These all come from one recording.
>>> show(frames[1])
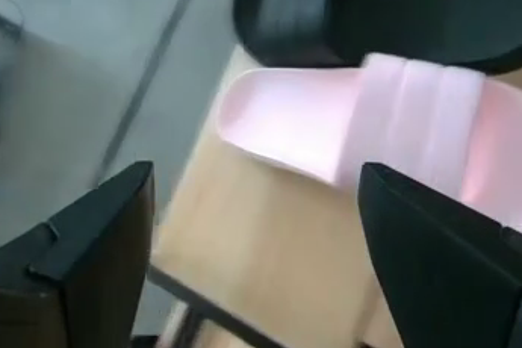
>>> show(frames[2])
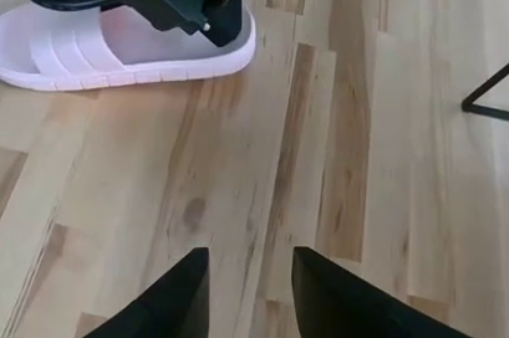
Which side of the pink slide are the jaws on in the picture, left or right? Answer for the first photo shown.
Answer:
Left.
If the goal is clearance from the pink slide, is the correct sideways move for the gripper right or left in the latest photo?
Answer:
Right.
